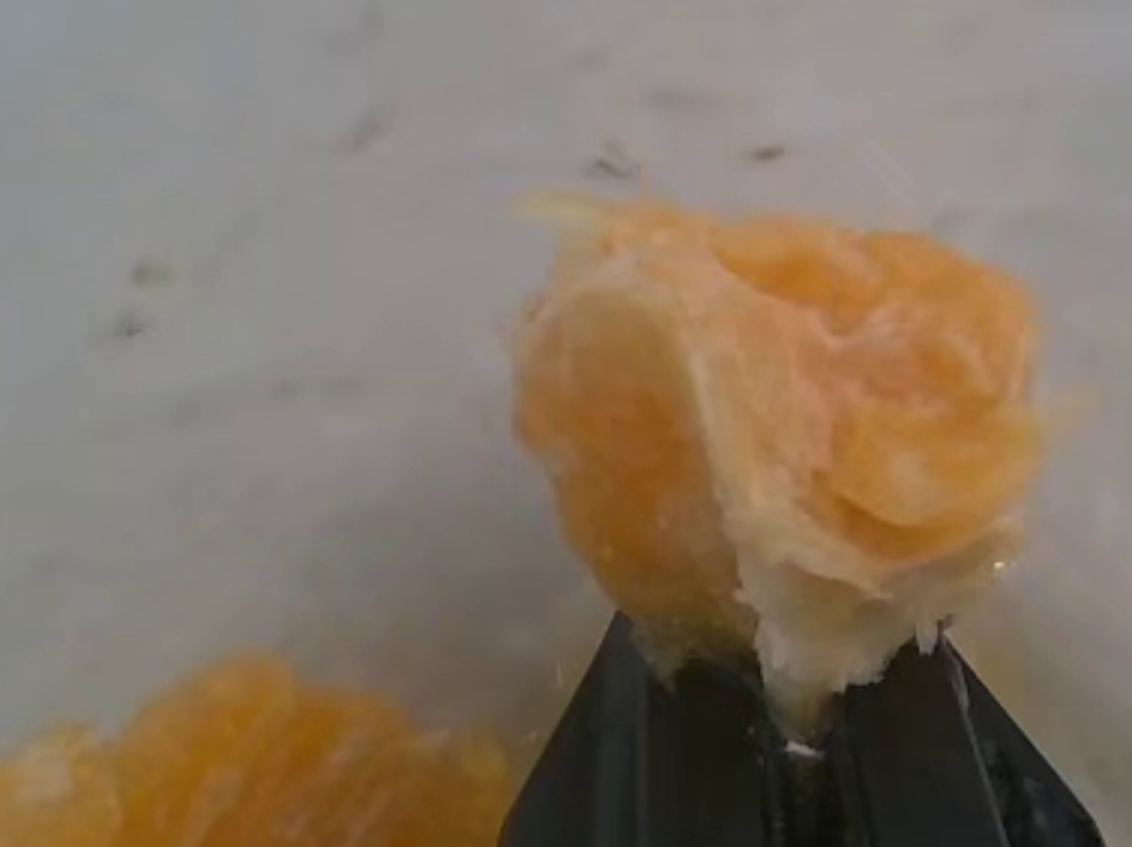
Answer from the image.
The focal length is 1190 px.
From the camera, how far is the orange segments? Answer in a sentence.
The camera's distance to the orange segments comes out to 2.9 in.
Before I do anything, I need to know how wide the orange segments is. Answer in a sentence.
In reality, the orange segments are 1.3 in wide.
